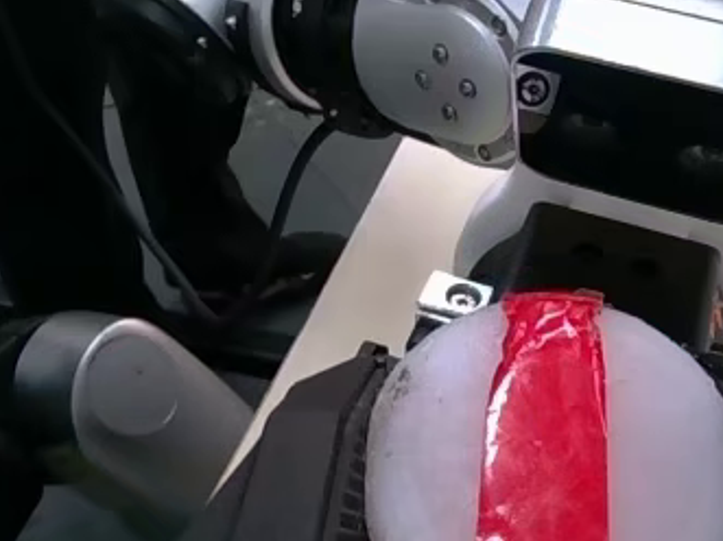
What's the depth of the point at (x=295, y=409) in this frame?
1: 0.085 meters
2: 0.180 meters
1
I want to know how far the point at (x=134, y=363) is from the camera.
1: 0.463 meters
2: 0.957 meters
1
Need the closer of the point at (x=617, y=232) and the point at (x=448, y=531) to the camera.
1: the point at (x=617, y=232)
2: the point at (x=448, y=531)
2
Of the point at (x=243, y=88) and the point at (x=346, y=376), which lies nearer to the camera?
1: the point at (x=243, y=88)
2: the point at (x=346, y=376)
2
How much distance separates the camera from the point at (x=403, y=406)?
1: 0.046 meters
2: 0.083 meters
2
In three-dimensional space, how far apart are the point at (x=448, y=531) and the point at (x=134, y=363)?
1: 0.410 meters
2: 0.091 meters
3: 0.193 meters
1
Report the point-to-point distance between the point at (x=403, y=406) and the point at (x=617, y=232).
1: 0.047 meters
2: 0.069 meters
2
